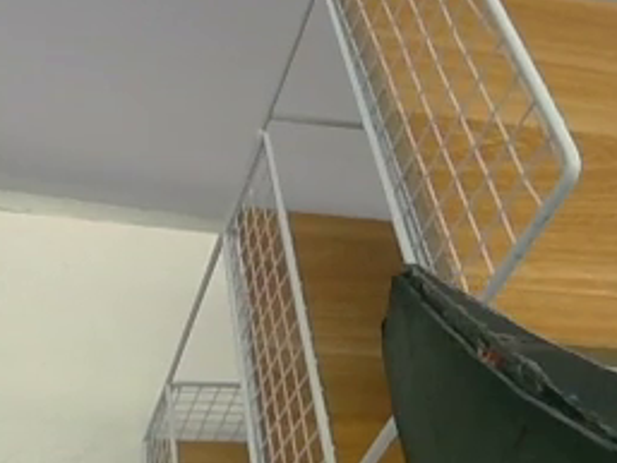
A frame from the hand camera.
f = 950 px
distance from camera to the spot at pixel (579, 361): 11 centimeters
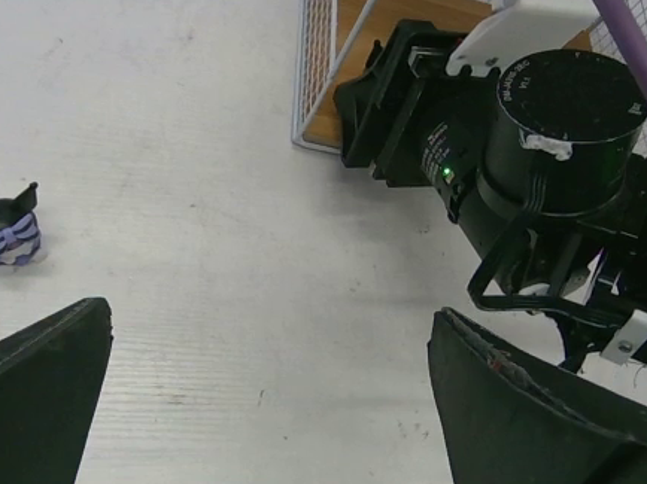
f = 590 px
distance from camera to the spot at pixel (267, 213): 41 centimeters
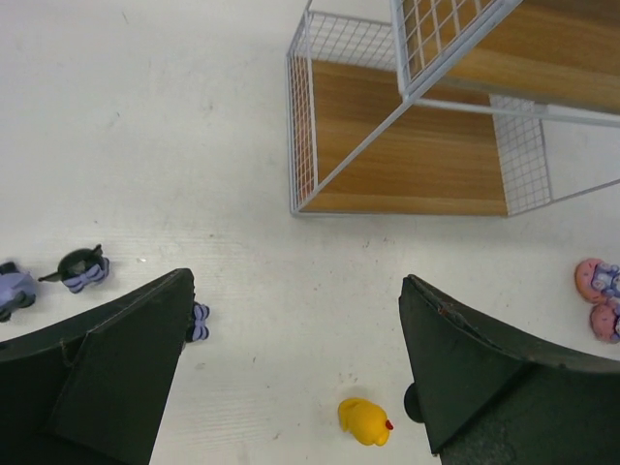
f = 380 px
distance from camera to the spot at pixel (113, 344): 9 centimeters
